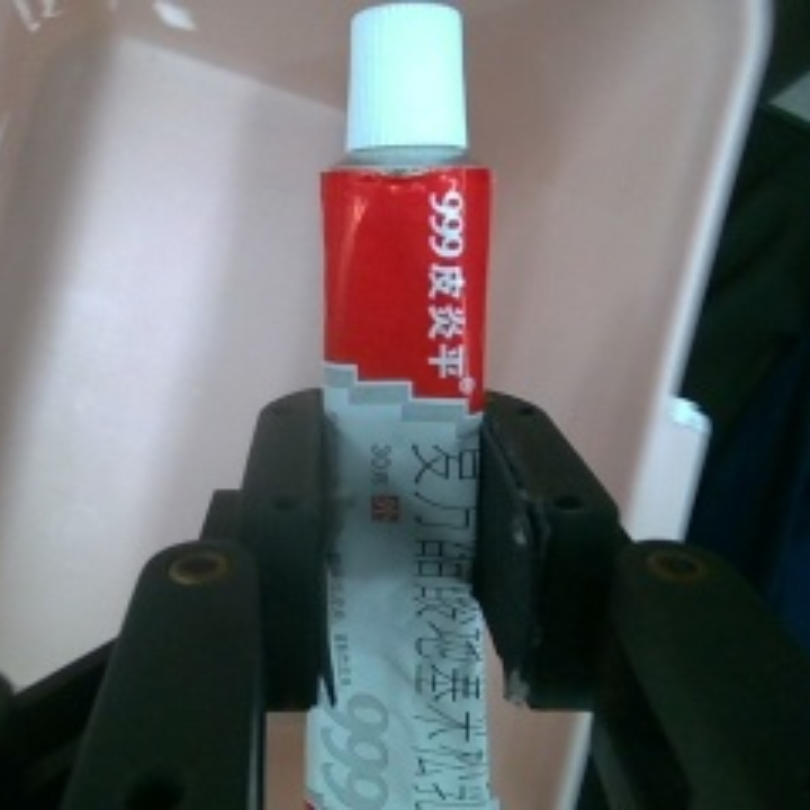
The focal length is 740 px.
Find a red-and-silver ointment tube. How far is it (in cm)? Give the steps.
Location: (399, 734)
Edge pixels: (325, 406), (480, 406)
Span in pixels = 480 - 325 = 155 px
Physical span: about 2.0 cm
Distance = focal length * physical span / span in pixels = 740 * 2.0 / 155 = 9.5 cm
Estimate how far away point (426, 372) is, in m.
0.094
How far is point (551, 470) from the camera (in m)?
0.083
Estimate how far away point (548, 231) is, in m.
0.186
